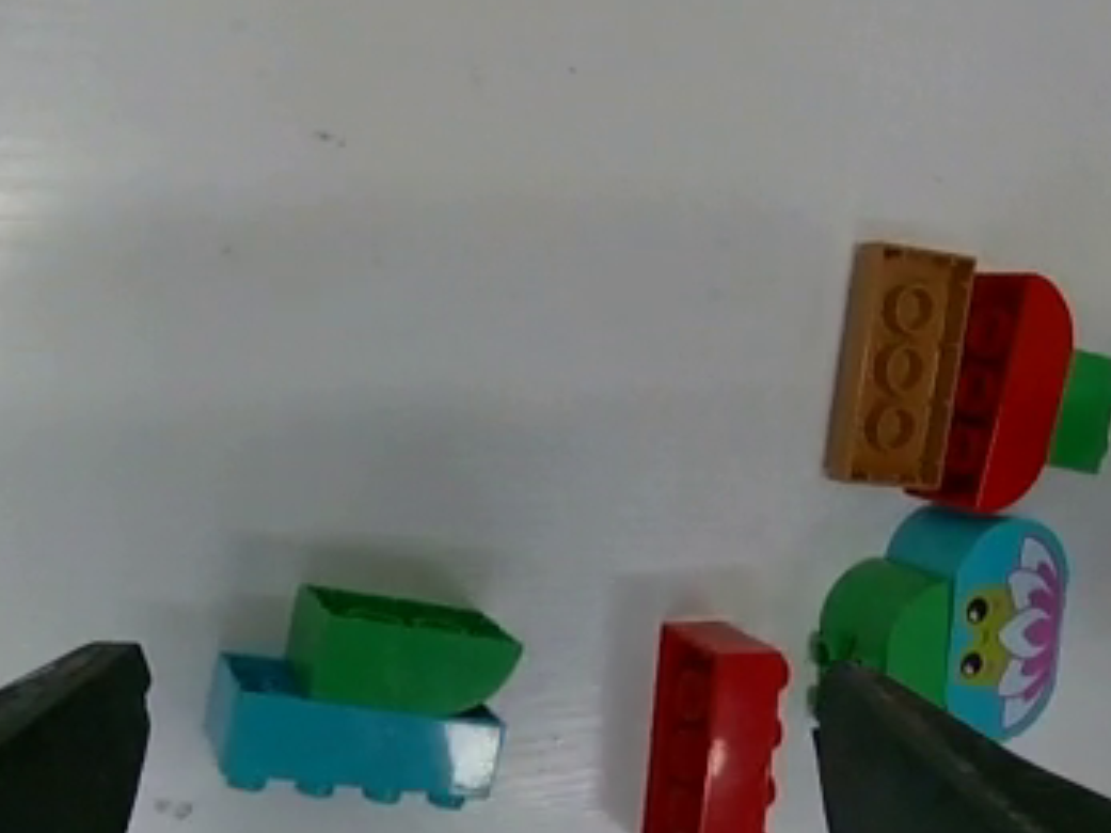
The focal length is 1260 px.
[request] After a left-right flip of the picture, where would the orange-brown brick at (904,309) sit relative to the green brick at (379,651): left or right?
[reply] Left.
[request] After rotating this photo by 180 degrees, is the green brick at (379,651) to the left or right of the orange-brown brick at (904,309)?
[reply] Right.
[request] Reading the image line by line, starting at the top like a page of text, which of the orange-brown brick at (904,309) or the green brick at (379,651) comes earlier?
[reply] The orange-brown brick.
